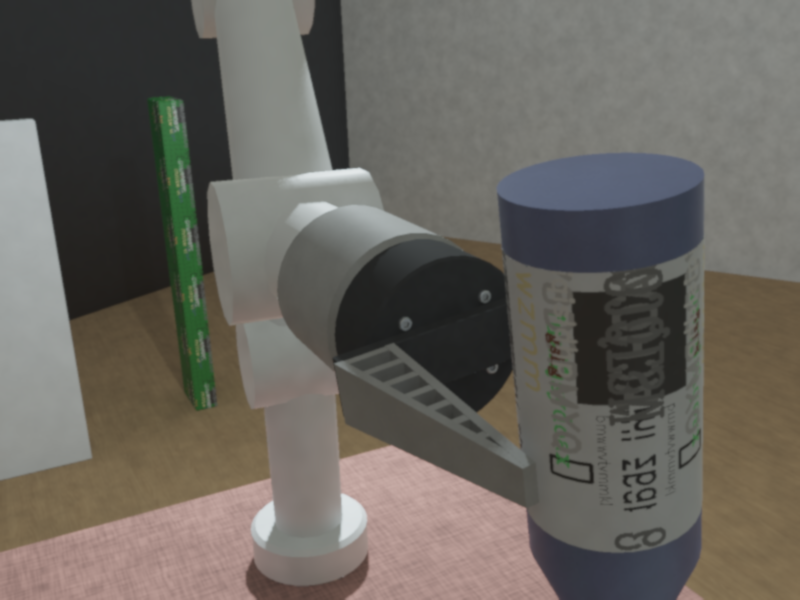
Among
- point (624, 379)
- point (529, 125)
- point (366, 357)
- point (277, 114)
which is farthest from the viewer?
point (529, 125)

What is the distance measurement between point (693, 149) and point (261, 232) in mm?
3574

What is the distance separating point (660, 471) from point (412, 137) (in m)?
4.35

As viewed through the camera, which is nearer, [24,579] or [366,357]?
[366,357]

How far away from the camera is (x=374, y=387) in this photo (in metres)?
0.27

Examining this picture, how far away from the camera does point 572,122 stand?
3.93 m

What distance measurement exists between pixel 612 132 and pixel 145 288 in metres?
2.25

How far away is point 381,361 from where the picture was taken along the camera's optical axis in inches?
11.27

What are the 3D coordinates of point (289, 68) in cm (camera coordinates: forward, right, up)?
(51.3, -6.9, 14.4)

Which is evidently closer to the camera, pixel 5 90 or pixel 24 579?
pixel 24 579

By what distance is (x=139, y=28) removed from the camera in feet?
11.34

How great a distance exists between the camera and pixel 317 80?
4.42m

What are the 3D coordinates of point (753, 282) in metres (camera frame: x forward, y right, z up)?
(3.568, 1.526, 0.076)

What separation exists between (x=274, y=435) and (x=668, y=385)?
496 millimetres

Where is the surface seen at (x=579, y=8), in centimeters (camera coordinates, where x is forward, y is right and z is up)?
(375.9, 81.6, 132.6)

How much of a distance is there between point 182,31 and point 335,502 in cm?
337.1

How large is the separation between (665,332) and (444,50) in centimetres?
421.5

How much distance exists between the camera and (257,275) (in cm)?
40.5

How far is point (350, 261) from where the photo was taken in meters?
0.32

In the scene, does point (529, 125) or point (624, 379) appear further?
point (529, 125)

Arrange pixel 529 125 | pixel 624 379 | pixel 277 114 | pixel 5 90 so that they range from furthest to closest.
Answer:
pixel 529 125, pixel 5 90, pixel 277 114, pixel 624 379

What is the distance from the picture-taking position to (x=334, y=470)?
26.77 inches

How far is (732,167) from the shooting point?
3574mm
